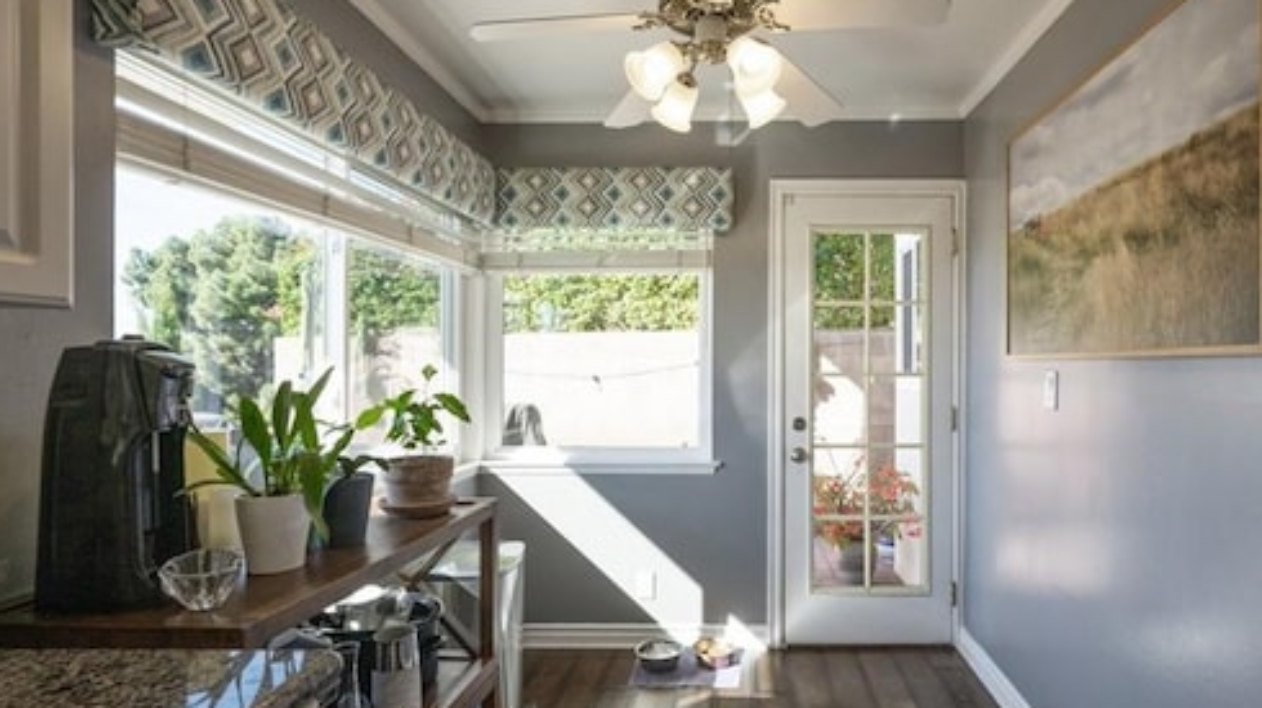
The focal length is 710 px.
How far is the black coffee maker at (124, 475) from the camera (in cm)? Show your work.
Edge pixels: (126, 337), (114, 612)
Actual size ≈ 39.2 cm
Size in pixels = √((126 - 114)² + (612 - 337)²) = 275 px
Depth = focal length × actual size / size in pixels = 710 × 39.2 / 275 = 101.2 cm
